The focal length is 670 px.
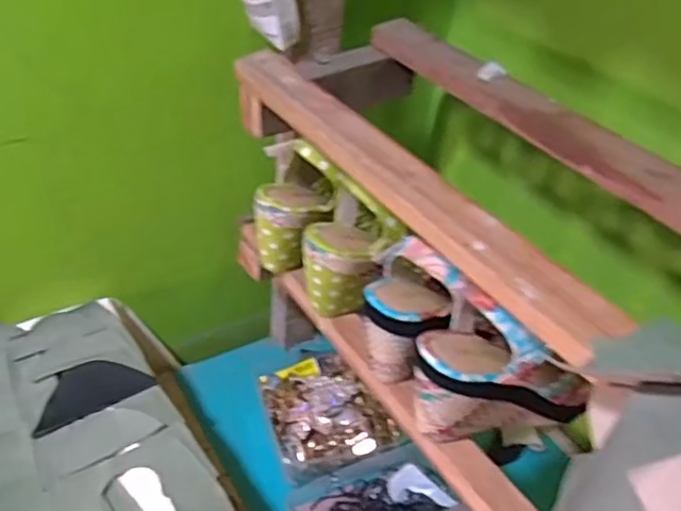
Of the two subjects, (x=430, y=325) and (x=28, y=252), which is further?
(x=28, y=252)

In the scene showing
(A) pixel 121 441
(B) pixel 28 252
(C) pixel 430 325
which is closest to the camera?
(C) pixel 430 325

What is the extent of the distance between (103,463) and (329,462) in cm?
26.8

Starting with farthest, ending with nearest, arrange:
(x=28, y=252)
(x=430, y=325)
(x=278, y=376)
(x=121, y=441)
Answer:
(x=278, y=376), (x=28, y=252), (x=121, y=441), (x=430, y=325)

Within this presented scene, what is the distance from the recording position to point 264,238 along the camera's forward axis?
69.8cm

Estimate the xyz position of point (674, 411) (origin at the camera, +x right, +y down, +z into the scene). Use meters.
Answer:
(0.152, 0.074, 0.332)

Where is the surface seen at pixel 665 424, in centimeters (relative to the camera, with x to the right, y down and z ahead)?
(15.1, 8.1, 33.6)

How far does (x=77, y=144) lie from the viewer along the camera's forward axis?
2.398 feet

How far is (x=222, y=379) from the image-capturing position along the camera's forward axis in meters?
0.933

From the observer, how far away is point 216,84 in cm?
76.1

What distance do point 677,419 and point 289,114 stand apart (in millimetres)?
407

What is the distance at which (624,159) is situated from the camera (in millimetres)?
558

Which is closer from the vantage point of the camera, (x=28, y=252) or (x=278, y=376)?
(x=28, y=252)

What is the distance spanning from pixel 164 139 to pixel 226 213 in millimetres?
121

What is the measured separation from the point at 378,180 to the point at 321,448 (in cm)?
38.1

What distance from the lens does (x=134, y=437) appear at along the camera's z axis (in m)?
0.655

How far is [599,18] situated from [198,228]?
0.481m

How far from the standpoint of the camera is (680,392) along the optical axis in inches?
13.01

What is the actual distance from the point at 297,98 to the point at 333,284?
6.80 inches

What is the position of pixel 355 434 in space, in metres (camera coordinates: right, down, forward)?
(0.017, 0.213, 0.786)

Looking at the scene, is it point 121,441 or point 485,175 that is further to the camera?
point 485,175

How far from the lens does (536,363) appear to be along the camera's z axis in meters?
0.494

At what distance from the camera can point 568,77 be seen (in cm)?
78.6
